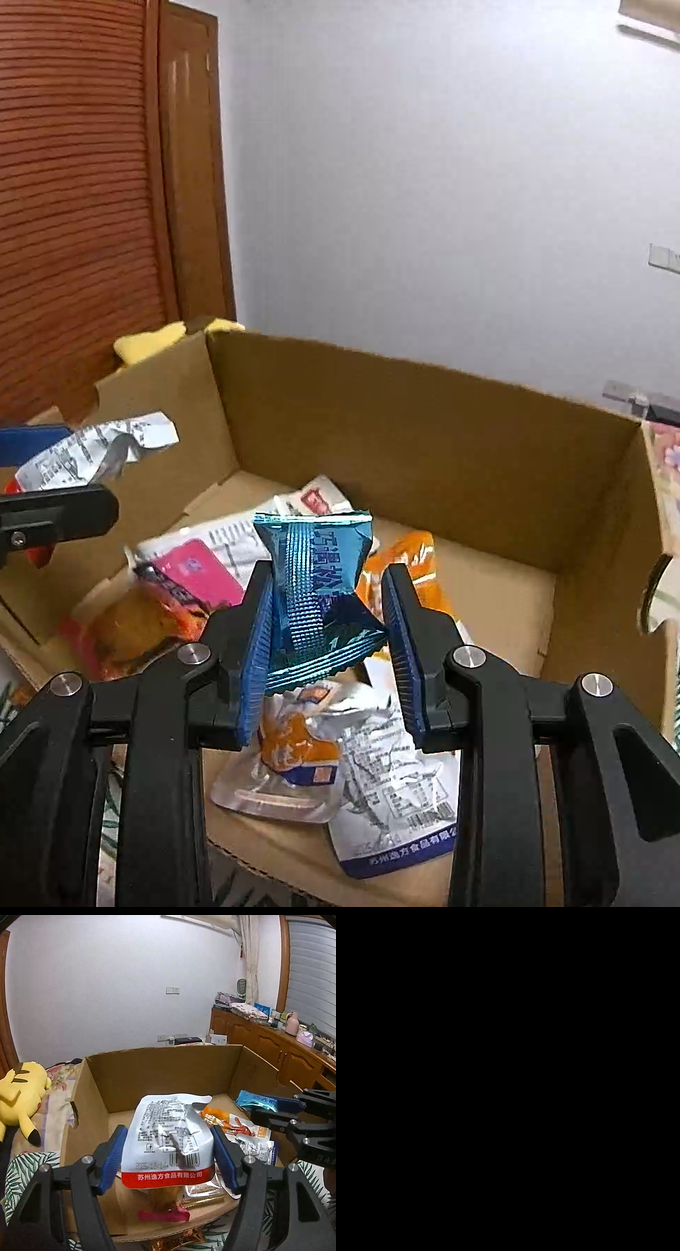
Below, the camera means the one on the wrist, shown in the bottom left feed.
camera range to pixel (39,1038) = 1.311 metres.
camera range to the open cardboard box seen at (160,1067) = 0.277 metres.
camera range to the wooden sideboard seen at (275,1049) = 1.230 metres.
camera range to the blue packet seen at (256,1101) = 0.153 metres.
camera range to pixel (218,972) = 1.670 metres.
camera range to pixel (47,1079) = 0.717 metres.
